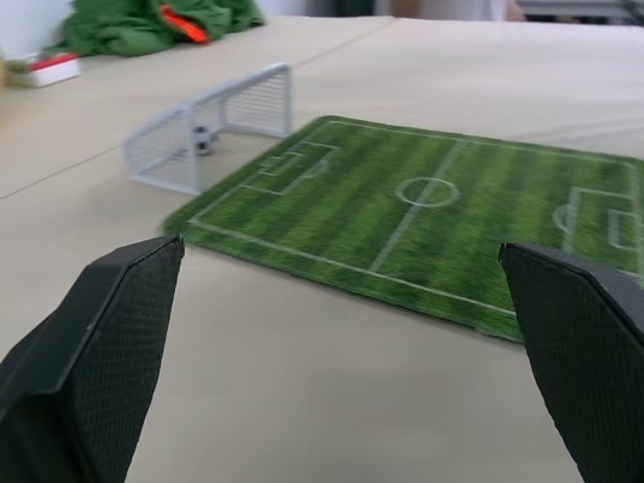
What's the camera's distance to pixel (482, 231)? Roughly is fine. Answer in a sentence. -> Pixel (482, 231) appears at a camera distance of 24 centimeters.
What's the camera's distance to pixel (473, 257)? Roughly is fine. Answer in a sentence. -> Pixel (473, 257) appears at a camera distance of 22 centimeters.
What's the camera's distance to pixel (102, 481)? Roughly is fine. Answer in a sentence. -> Pixel (102, 481) appears at a camera distance of 6 centimeters.
